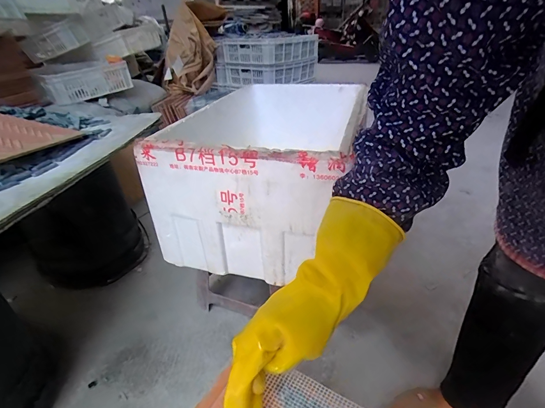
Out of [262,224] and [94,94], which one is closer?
[262,224]

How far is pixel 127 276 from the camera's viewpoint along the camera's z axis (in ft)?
3.249

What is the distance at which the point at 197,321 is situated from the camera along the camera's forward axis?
86.7 cm

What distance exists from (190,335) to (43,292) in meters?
0.497

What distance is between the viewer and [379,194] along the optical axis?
1.061 ft

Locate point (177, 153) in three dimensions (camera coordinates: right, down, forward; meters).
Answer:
(-0.144, -0.077, 0.471)

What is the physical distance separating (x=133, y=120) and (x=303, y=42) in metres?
1.467

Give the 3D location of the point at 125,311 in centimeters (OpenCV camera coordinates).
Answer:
(-41.3, 30.4, 87.1)

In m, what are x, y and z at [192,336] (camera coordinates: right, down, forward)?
(-0.212, 0.350, 0.816)

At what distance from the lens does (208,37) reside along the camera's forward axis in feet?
6.633

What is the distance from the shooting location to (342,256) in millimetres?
316

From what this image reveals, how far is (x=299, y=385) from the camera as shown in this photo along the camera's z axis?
35.8 centimetres

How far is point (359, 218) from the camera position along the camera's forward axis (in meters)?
0.320

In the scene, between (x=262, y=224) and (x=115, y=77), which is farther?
(x=115, y=77)

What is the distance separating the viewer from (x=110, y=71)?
177.3 cm

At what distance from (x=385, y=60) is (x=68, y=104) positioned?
1679 mm

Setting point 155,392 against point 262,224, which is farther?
point 155,392

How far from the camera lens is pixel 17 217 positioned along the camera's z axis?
0.500 metres

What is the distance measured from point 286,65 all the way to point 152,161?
5.831 ft

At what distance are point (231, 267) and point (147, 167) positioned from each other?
0.233 metres

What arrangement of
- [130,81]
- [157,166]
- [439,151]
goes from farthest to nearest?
[130,81], [157,166], [439,151]

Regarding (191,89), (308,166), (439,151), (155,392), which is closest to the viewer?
(439,151)

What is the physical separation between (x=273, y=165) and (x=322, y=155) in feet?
0.231
